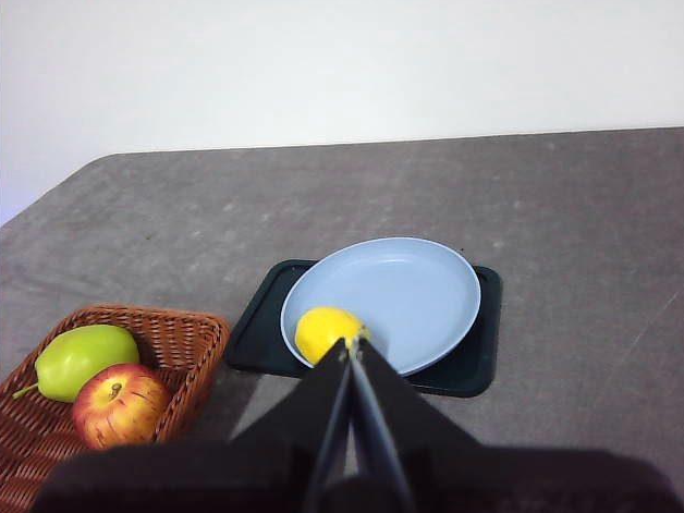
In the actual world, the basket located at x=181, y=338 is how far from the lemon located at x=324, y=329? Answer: 0.149 m
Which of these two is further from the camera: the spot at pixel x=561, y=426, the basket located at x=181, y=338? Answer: the basket located at x=181, y=338
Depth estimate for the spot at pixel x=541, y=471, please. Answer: 0.054 m
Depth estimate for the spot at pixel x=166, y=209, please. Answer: 0.780 m
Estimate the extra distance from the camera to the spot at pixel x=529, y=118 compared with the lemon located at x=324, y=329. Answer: 0.311 m
